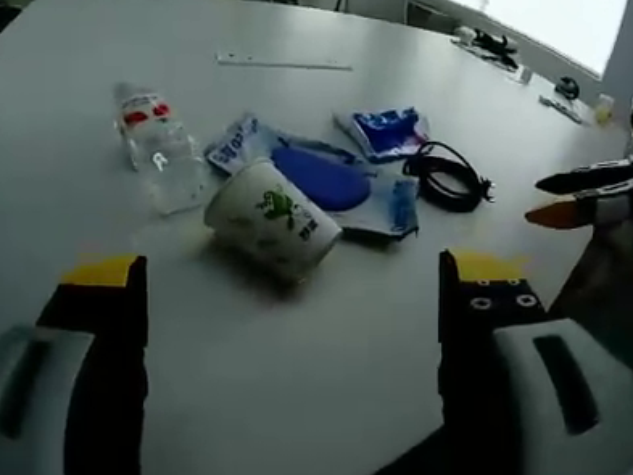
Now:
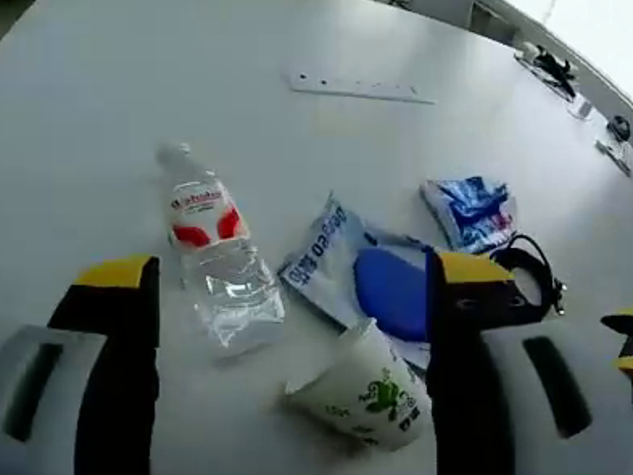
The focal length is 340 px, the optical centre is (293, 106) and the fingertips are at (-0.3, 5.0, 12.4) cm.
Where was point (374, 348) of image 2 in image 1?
[269, 171]
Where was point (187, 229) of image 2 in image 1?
[131, 114]
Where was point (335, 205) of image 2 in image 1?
[251, 117]
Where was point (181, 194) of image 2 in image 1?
[128, 99]
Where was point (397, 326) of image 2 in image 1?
[315, 197]
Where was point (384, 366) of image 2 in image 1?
[277, 183]
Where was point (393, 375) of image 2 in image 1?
[287, 191]
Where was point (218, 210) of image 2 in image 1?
[154, 103]
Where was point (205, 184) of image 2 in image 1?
[145, 94]
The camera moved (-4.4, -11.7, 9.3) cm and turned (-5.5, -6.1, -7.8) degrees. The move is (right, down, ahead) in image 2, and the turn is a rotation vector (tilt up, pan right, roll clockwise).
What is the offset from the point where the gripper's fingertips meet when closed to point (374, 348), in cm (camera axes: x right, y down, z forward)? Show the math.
Same point in image 1: (269, 171)
Lens distortion: too large to triangulate
Depth by eye ≈ 15.5 cm
Right of the camera ≈ 4.6 cm
Down from the camera ≈ 13.9 cm
Offset = (right, down, depth) - fingertips = (4.6, 13.9, 15.5) - (-0.3, 5.0, 12.4) = (4.9, 8.9, 3.1) cm
Between the fingers? no
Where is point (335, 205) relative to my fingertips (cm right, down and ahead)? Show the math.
Same point in image 1: (251, 117)
Lens distortion: small
Without the rotation = (251, 117) rotated by (5.5, 6.1, 7.8) degrees = (288, 81)
Parallax in y = 81 - 205 = -124 px
Pixels from centre = 81 - 106 = -25 px
Depth = (focal length * move down - pixels from centre * move ahead) / parallax = (340 * (-11.7) - (-25) * 9.3) / (-124) = (-3978 - (-232.5)) / (-124) = -3745.5 / (-124) = 30.2 cm
Right of the camera ≈ 3.9 cm
Down from the camera ≈ 9.1 cm
Offset = (right, down, depth) - fingertips = (3.9, 9.1, 30.2) - (-0.3, 5.0, 12.4) = (4.2, 4.1, 17.8) cm
Between the fingers? no
